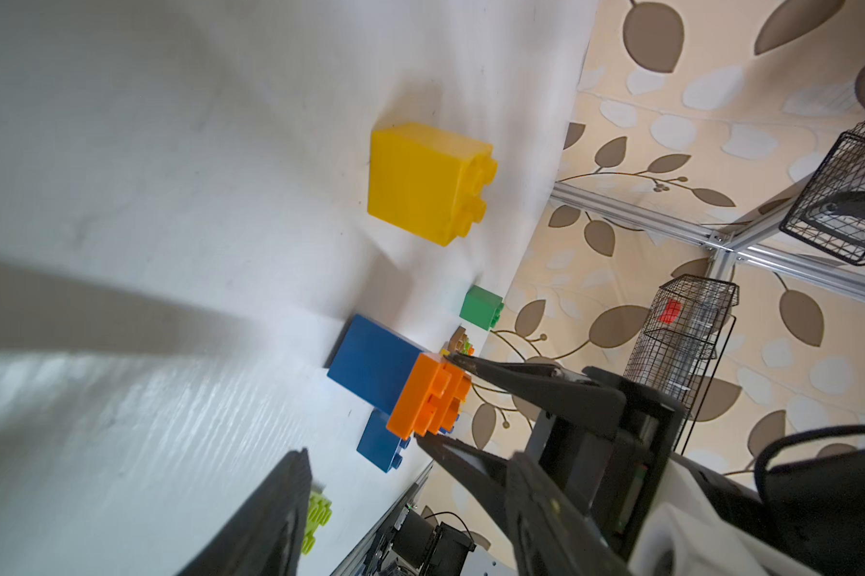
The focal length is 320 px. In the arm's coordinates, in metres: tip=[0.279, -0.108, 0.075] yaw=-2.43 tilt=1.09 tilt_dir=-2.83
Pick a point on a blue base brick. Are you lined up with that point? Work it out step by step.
Blue base brick: at (374, 369)
Going straight down, the gripper lands at: (258, 370)
Gap right in the picture ≈ 0.035 m
Gap up in the picture ≈ -0.033 m
Picture right, in the arm's axes = (cos(yaw), sin(yaw)) = (cos(-2.43), sin(-2.43)) = (-0.757, -0.653)
Picture up, in the arm's axes = (-sin(yaw), cos(yaw)) = (0.653, -0.757)
Move = gap right × picture right + gap up × picture up = 0.035 × (-0.757, -0.653) + (-0.033) × (0.653, -0.757) = (-0.048, 0.002) m
New position = tip + move = (0.279, -0.108) + (-0.048, 0.002) = (0.231, -0.106) m
Distance to move = √((-0.048)² + 0.002²) = 0.048 m
Lined up (within 0.02 m)? 0.048 ≥ 0.02, so no
